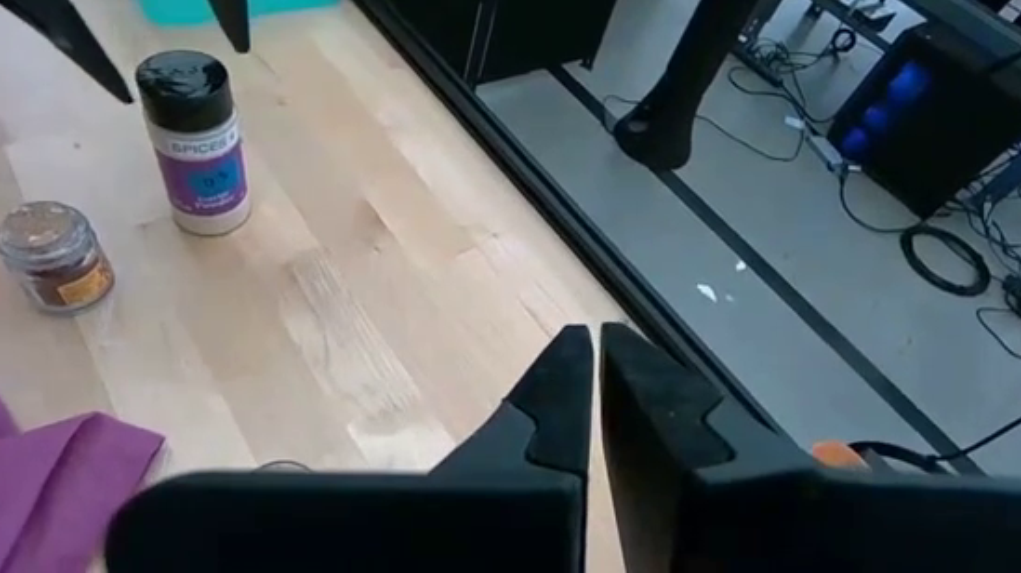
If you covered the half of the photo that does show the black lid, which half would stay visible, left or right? Right
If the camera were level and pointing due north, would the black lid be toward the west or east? West
